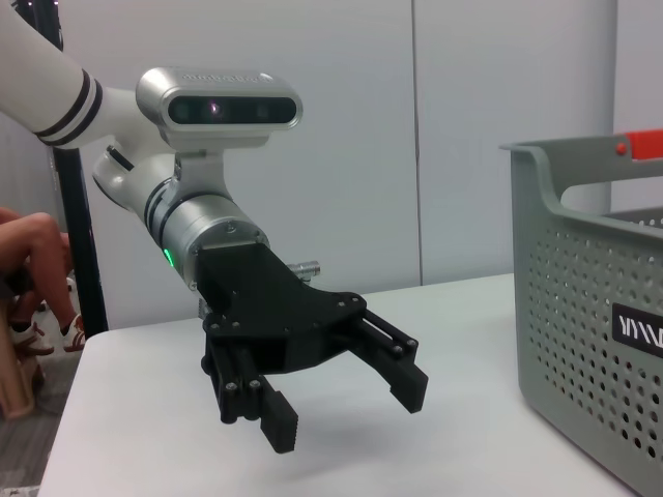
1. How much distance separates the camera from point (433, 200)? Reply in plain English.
Approximately 80.9 centimeters.
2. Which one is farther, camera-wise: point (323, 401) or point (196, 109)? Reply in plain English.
It's point (323, 401).
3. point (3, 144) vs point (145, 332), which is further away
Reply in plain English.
It would be point (3, 144).
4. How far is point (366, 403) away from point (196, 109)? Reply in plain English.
Roughly 26.3 centimeters.
